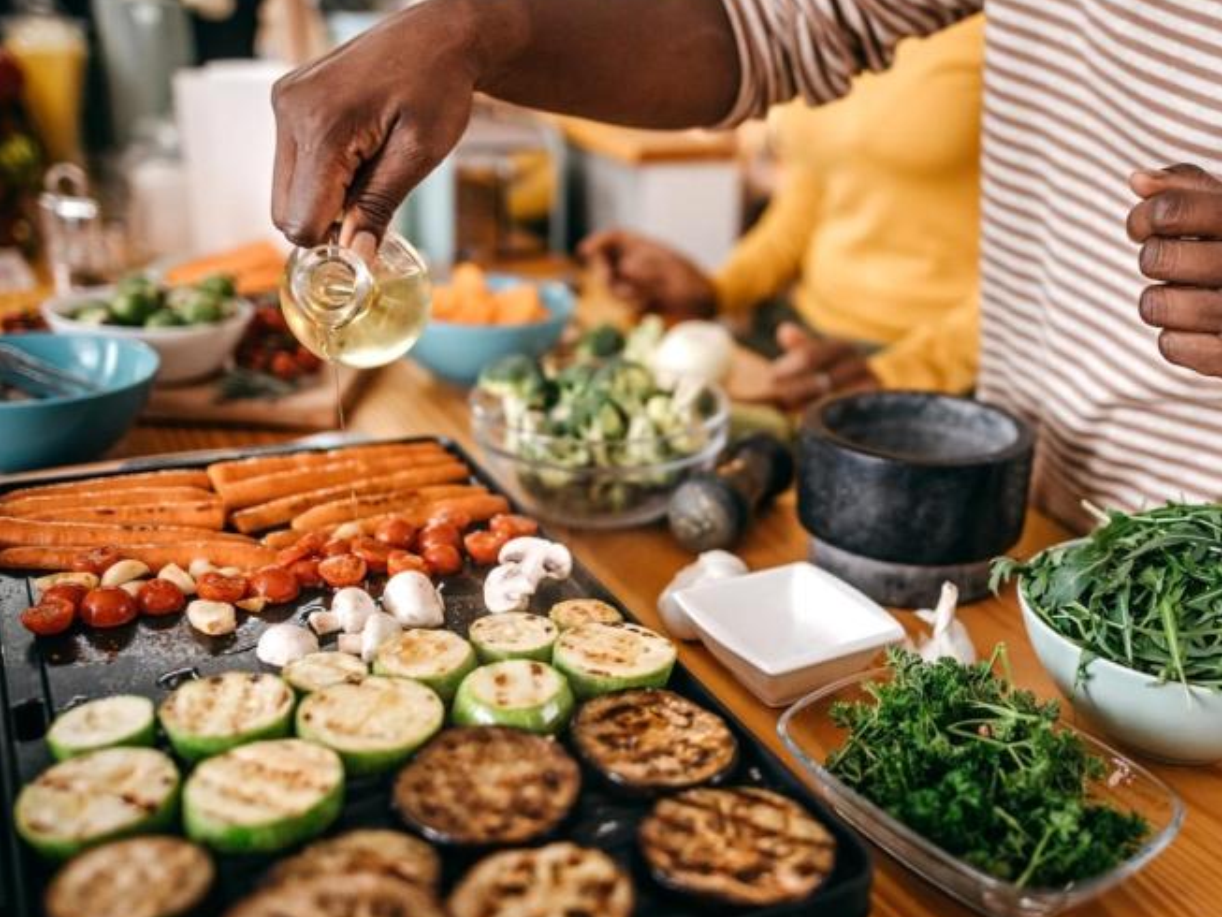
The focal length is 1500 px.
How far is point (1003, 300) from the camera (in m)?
1.097
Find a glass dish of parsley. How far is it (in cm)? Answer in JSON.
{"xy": [981, 785], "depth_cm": 67.2}
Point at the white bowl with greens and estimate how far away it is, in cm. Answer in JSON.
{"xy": [1189, 635], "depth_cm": 73.0}
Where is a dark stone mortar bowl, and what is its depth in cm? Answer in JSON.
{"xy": [914, 478], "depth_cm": 85.0}
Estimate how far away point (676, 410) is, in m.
1.040
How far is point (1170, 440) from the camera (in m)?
0.973
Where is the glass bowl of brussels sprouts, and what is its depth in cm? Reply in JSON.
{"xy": [594, 436], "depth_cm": 100.1}
